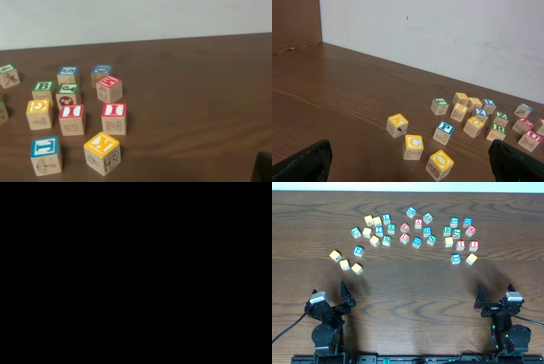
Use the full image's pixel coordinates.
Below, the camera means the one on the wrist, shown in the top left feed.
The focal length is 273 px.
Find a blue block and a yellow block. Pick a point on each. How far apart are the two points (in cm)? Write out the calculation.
Blue block: pixel (45, 154), depth ≈ 29.7 cm
Yellow block: pixel (102, 153), depth ≈ 29.1 cm
Gap across the image ≈ 6.3 cm
Depth gap = 29.7 − 29.1 = 0.6 cm
Total distance = √(gap across the image² + depth gap²) = √(6.3² + 0.6²) = 6.3 cm
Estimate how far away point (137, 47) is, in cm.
59.1
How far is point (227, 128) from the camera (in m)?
0.356
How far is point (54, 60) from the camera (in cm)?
56.7
